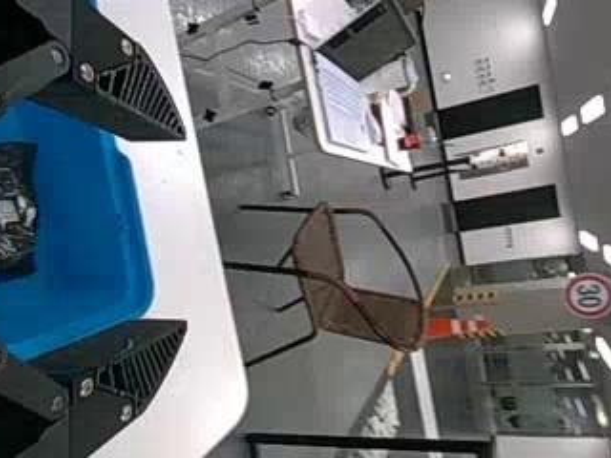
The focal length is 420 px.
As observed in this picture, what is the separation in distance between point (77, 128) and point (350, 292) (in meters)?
1.074

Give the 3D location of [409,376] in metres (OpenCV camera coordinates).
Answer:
(1.079, 1.532, 4.233)

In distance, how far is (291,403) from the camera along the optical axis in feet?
6.866

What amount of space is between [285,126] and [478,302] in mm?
6473

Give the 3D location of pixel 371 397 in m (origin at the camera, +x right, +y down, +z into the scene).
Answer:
(0.505, 1.290, 3.137)

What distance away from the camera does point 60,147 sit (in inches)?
12.23

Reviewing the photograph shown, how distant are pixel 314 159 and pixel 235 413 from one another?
2502 mm

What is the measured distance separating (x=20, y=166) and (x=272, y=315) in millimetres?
1804

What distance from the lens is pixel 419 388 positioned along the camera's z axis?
4.525m

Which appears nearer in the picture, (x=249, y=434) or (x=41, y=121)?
(x=41, y=121)

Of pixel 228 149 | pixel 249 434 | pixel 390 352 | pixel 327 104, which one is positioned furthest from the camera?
pixel 390 352

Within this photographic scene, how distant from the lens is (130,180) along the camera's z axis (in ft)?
1.025

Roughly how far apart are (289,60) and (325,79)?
1.790 metres

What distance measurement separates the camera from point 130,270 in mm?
307

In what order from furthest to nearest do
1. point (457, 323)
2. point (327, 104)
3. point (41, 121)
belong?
point (457, 323) → point (327, 104) → point (41, 121)

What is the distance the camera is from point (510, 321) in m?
7.251

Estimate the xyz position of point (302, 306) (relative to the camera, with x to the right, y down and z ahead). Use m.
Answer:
(-0.013, 0.434, 2.332)

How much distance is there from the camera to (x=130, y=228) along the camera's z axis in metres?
0.310

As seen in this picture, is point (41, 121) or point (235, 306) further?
point (235, 306)

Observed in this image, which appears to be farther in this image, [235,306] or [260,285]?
[260,285]

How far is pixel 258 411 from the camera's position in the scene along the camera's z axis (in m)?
1.839

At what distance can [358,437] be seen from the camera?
1468mm

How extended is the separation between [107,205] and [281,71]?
247.4 cm
